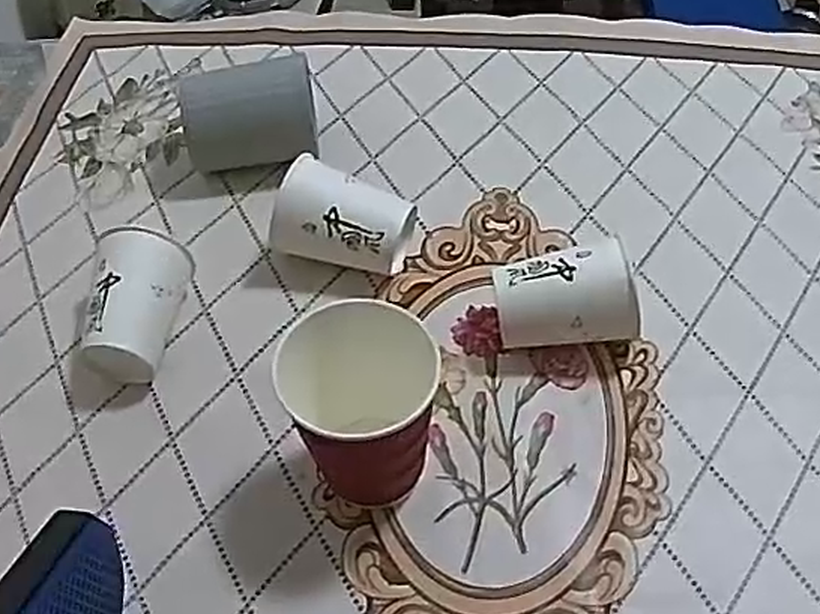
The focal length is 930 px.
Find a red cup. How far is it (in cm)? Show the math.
Pixel: (356, 364)
Edge pixels: (281, 403), (434, 403)
Apparent size = 434 - 281 = 153 px
Physical size ≈ 8.1 cm
Distance from the camera = focal length × physical size / apparent size = 930 × 8.1 / 153 = 49.2 cm
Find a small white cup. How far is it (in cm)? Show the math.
Pixel: (565, 296)
Edge pixels: (499, 311), (636, 287)
Apparent size = √((636 - 499)² + (311 - 287)²) = 139 px
Physical size ≈ 8.8 cm
Distance from the camera = focal length × physical size / apparent size = 930 × 8.8 / 139 = 58.9 cm
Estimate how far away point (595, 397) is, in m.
0.595
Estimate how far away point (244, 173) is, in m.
0.727
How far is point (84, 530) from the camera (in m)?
0.106
